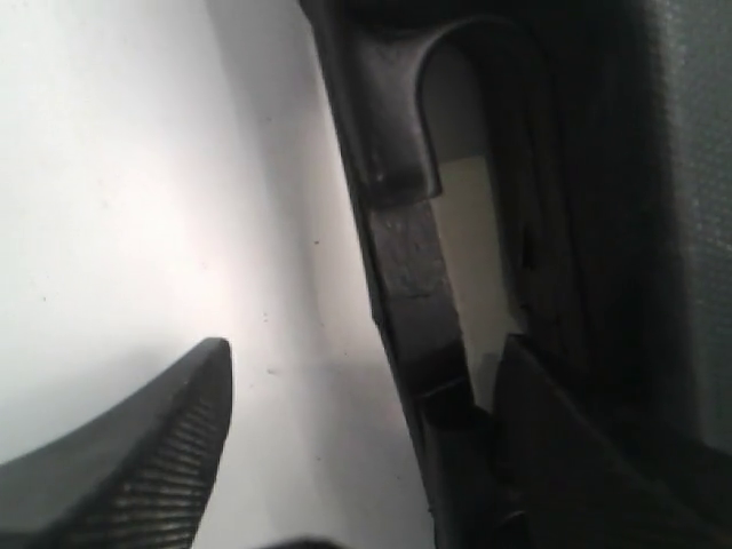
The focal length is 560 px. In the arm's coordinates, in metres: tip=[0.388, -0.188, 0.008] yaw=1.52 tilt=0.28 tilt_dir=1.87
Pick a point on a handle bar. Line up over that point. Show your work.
Handle bar: at (406, 264)
Spot straight below the gripper: (335, 333)
Gap right in the image: about 0.008 m
Gap up in the image: about 0.028 m
Image right, in the arm's axes = (cos(yaw), sin(yaw)) = (cos(1.52), sin(1.52)) = (0.051, 0.999)
Image up, in the arm's axes = (-sin(yaw), cos(yaw)) = (-0.999, 0.051)
Move = gap right * image right + gap up * image up = 0.008 * (0.051, 0.999) + 0.028 * (-0.999, 0.051) = (-0.028, 0.009) m
Target = tip + move = (0.388, -0.188) + (-0.028, 0.009) = (0.360, -0.179) m
Distance to move = sqrt((-0.028)^2 + 0.009^2) = 0.029 m
Lined up to begin with (within 0.02 m)? 0.029 >= 0.02, so no
